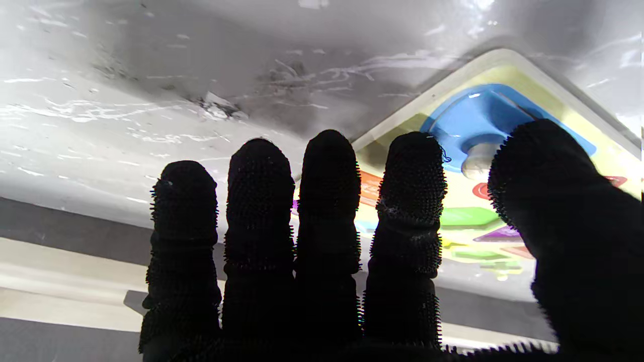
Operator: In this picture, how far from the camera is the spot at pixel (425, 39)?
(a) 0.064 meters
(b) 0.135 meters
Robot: (a)
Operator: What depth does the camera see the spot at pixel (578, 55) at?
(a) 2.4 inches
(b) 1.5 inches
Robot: (a)
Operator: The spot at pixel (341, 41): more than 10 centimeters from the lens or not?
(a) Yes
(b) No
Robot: (b)
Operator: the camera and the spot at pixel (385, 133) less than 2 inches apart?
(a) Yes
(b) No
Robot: (b)
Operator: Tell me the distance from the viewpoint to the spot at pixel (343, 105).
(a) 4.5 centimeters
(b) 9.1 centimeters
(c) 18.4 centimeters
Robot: (b)
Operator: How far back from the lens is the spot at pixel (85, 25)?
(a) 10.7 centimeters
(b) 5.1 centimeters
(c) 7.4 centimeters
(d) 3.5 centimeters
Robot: (c)
